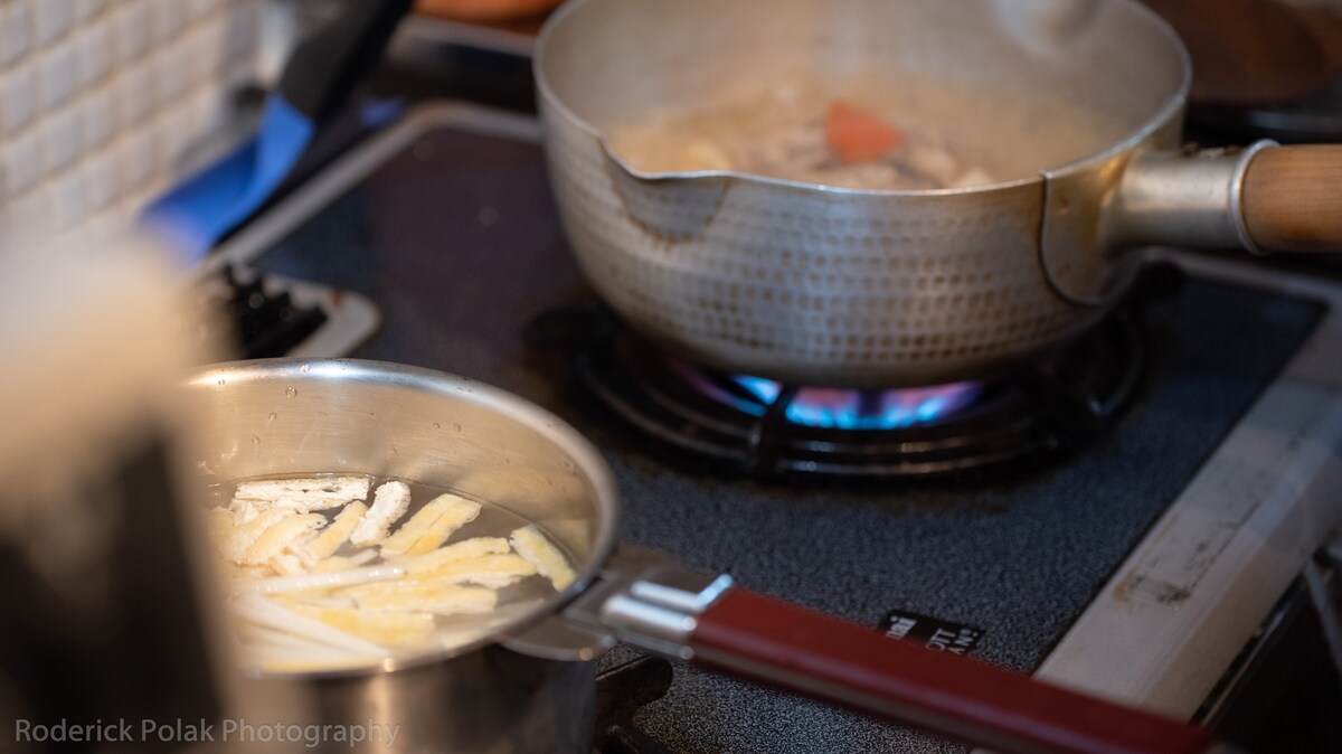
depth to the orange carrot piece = 67 centimeters
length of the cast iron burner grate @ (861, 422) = 18 centimeters
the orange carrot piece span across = 2 centimeters
